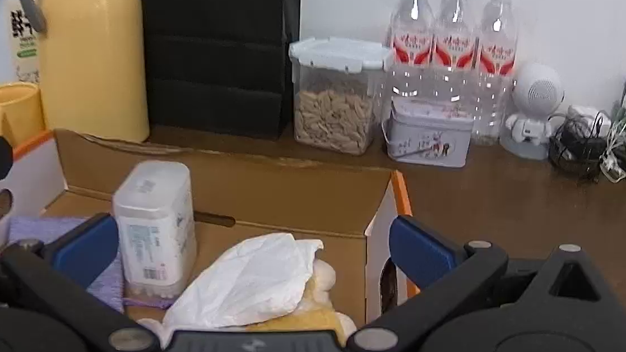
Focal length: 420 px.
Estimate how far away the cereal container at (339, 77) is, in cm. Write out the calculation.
True span ≈ 11.0 cm
Edges: (295, 89), (381, 100)
Span in pixels = sqrt((381 - 295)^2 + (100 - 89)^2) = 87 px
Distance from the camera = focal length * true span / span in pixels = 420 * 11.0 / 87 = 53.1 cm
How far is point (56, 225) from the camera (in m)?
0.335
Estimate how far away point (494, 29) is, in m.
0.510
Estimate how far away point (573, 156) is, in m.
0.490
